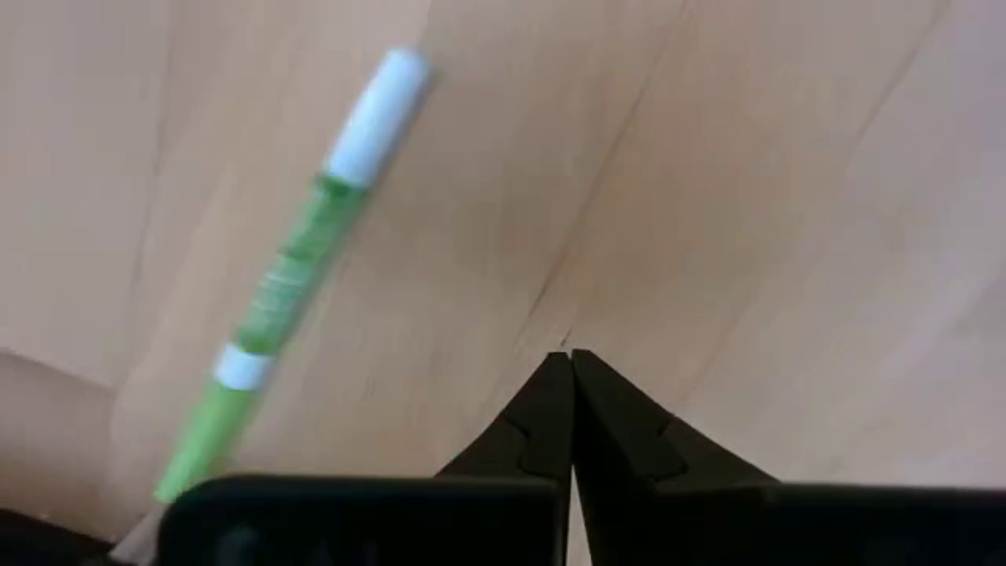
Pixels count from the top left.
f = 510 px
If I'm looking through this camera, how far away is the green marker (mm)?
121 mm

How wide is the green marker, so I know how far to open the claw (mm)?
12 mm

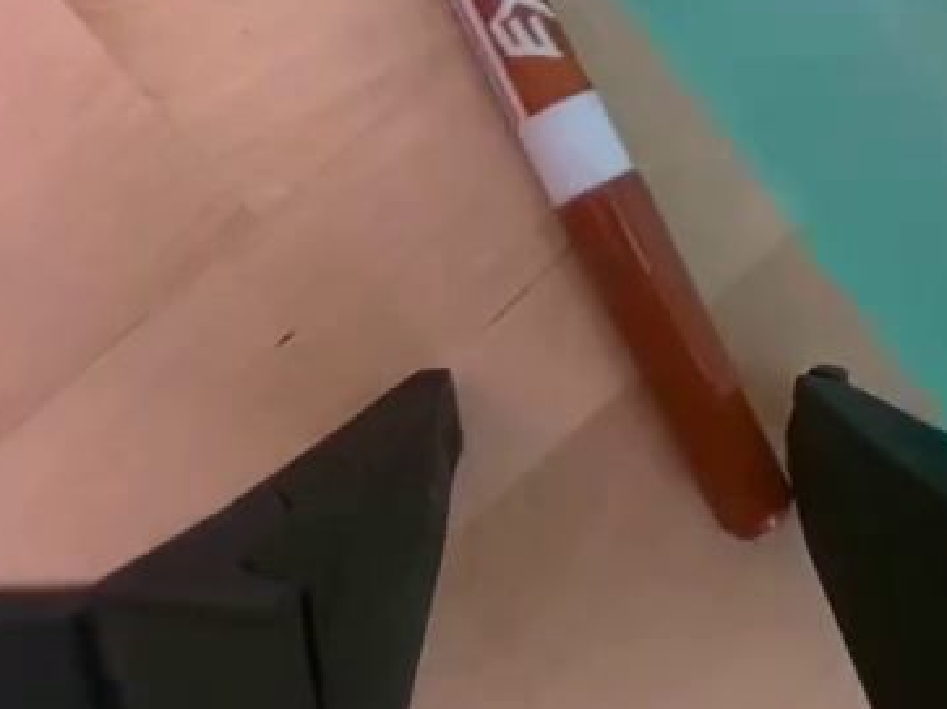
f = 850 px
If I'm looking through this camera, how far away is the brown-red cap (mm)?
101 mm

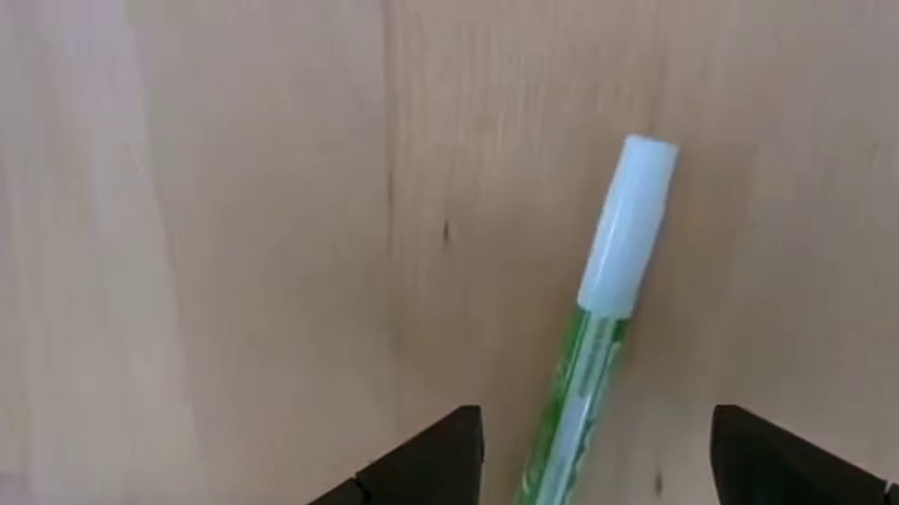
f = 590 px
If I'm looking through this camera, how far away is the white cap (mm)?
101 mm

